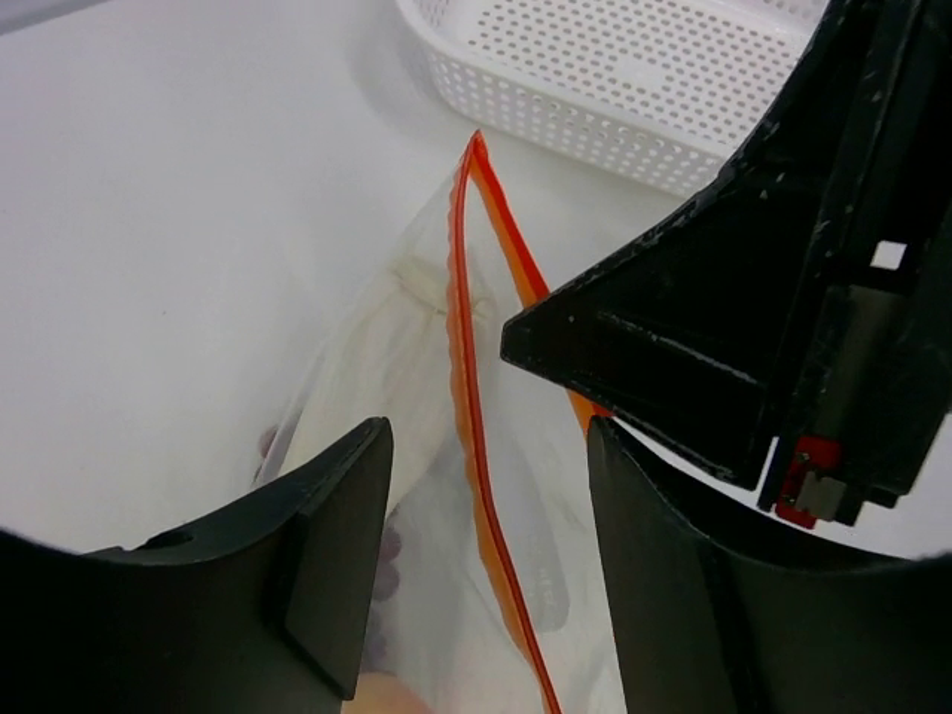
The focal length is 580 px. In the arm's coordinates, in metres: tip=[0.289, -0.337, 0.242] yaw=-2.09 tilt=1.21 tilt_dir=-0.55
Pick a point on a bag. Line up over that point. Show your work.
Bag: pixel (487, 624)
Going straight down, the gripper lands at: (459, 507)
Gap right in the image ~ 0.018 m
Gap up in the image ~ -0.066 m
Image right, in the arm's axes = (cos(yaw), sin(yaw)) = (cos(-2.09), sin(-2.09)) = (-0.496, -0.868)
Image up, in the arm's axes = (-sin(yaw), cos(yaw)) = (0.868, -0.496)
Move = gap right * image right + gap up * image up = 0.018 * (-0.496, -0.868) + (-0.066) * (0.868, -0.496) = (-0.066, 0.017) m
New position = tip + move = (0.289, -0.337) + (-0.066, 0.017) = (0.223, -0.320) m
Distance to move = sqrt((-0.066)**2 + 0.017**2) = 0.068 m
Lined up already (within 0.02 m)? 0.068 >= 0.02, so no
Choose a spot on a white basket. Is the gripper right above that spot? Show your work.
White basket: pixel (646, 89)
Going straight down, the gripper lands at: (459, 507)
Gap right in the image ~ 0.139 m
Gap up in the image ~ 0.315 m
Image right, in the arm's axes = (cos(yaw), sin(yaw)) = (cos(-2.09), sin(-2.09)) = (-0.496, -0.868)
Image up, in the arm's axes = (-sin(yaw), cos(yaw)) = (0.868, -0.496)
Move = gap right * image right + gap up * image up = 0.139 * (-0.496, -0.868) + 0.315 * (0.868, -0.496) = (0.204, -0.277) m
New position = tip + move = (0.289, -0.337) + (0.204, -0.277) = (0.493, -0.614) m
Distance to move = sqrt(0.204**2 + (-0.277)**2) = 0.344 m
Lined up (within 0.02 m)? 0.344 >= 0.02, so no
